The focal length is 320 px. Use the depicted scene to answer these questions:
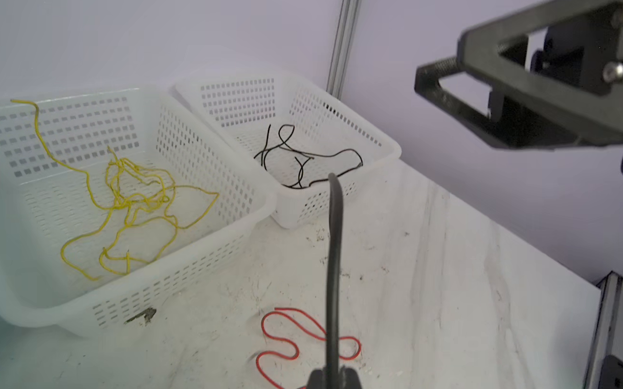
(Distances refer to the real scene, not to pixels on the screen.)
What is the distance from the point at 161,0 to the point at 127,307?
0.423m

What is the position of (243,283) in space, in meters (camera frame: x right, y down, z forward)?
(-0.088, 0.110, 0.430)

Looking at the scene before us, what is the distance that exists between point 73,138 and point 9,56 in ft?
0.375

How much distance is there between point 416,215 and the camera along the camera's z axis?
1.950 feet

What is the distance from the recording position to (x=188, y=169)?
521 millimetres

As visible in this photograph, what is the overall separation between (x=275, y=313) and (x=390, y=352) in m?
0.149

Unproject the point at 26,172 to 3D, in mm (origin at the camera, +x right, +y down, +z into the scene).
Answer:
(-397, -27, 485)

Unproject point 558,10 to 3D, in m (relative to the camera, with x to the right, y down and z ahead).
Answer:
(0.106, -0.074, 0.134)

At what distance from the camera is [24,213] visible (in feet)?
1.471

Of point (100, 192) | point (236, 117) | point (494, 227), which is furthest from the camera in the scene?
point (236, 117)

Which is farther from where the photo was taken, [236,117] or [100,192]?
[236,117]

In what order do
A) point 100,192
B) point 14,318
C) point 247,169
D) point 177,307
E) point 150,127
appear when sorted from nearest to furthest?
1. point 14,318
2. point 177,307
3. point 247,169
4. point 100,192
5. point 150,127

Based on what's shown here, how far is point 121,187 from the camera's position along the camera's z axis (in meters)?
0.511

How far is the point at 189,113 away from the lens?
507mm

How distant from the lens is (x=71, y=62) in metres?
0.483

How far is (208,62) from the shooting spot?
2.037 feet

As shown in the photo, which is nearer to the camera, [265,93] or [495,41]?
[495,41]

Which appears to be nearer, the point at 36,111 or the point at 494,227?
the point at 36,111

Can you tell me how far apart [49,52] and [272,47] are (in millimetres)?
375

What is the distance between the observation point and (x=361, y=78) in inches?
32.78

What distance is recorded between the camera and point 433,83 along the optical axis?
0.201 m

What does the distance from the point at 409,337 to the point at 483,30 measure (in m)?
0.364

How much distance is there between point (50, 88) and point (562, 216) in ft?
2.881
